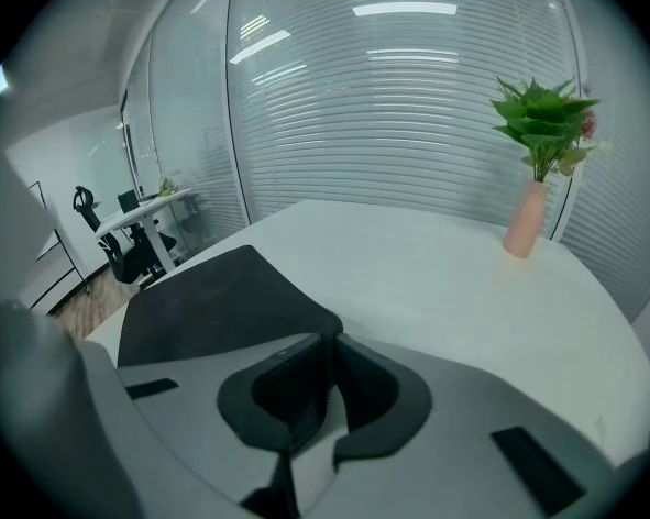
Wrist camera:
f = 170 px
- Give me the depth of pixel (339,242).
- 27.2 cm
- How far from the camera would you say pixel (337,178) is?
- 45.0 cm
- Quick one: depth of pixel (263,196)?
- 62.0 cm
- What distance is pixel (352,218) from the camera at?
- 35.8 cm
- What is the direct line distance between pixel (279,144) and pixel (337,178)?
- 23.3 cm
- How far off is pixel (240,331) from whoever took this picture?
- 13.8 cm
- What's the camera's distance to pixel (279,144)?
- 47.0 cm
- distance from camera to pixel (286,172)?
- 51.4 cm
